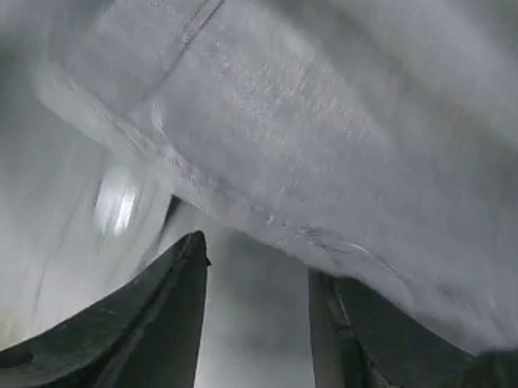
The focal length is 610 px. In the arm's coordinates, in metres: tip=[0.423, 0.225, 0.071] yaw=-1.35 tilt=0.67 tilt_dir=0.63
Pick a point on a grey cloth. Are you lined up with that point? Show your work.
Grey cloth: at (438, 45)
Spot straight below the gripper: (275, 227)
Error right in the image: about 0.037 m
Error up in the image: about 0.047 m
Image right, in the arm's axes = (cos(yaw), sin(yaw)) = (cos(-1.35), sin(-1.35)) = (0.219, -0.976)
Image up, in the arm's axes = (-sin(yaw), cos(yaw)) = (0.976, 0.219)
Move = error right * image right + error up * image up = 0.037 * (0.219, -0.976) + 0.047 * (0.976, 0.219) = (0.054, -0.026) m
Target = tip + move = (0.423, 0.225) + (0.054, -0.026) = (0.477, 0.199) m
Distance to move = sqrt(0.054^2 + (-0.026)^2) = 0.060 m
Lined up (within 0.02 m)? 0.060 >= 0.02, so no
